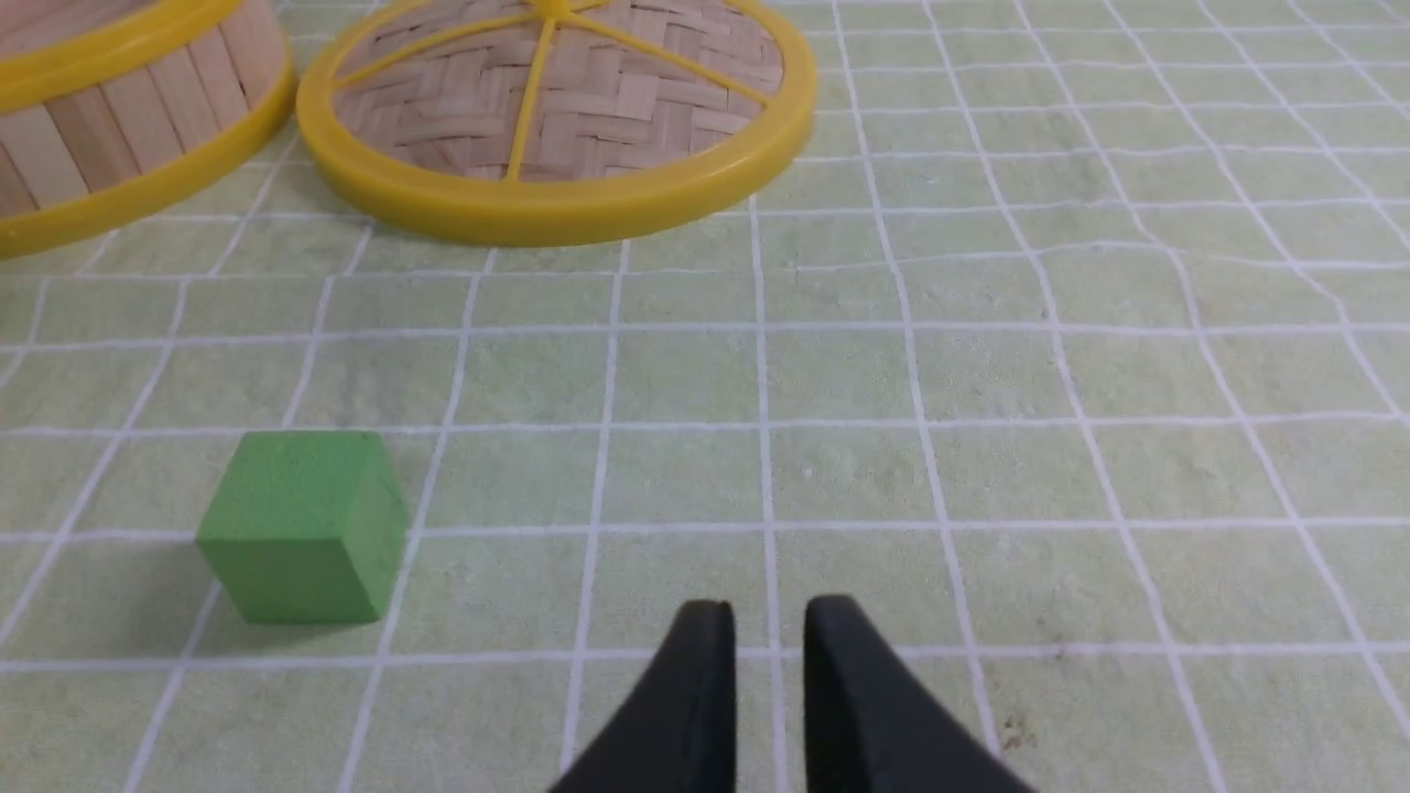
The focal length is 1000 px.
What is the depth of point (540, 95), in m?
0.392
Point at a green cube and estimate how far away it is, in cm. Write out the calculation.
Position in the image: (301, 535)
Edge pixels: (201, 527), (405, 527)
Span in pixels = 405 − 201 = 204 px
True span ≈ 5.0 cm
Depth = focal length × true span / span in pixels = 1000 × 5.0 / 204 = 24.5 cm
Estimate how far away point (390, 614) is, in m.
0.254
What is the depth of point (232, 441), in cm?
29.8
